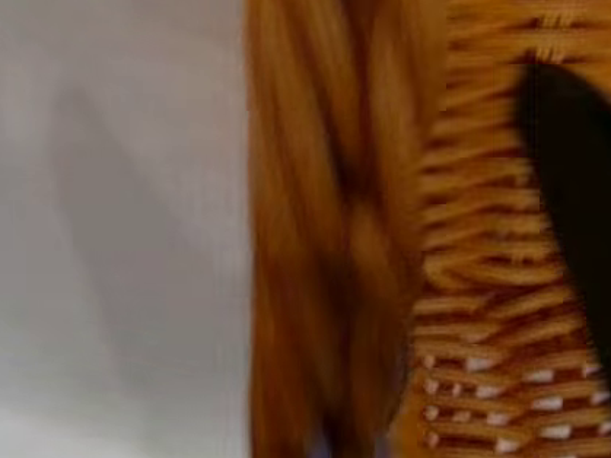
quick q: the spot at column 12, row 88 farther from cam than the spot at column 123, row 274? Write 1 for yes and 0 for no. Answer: 0
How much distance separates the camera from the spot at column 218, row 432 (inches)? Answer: ~8.0 inches.
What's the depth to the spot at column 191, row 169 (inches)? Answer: ~6.7 inches.
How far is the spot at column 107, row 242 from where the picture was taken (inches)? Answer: ~6.8 inches.
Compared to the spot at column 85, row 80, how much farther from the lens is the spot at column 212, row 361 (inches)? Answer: ~1.5 inches.
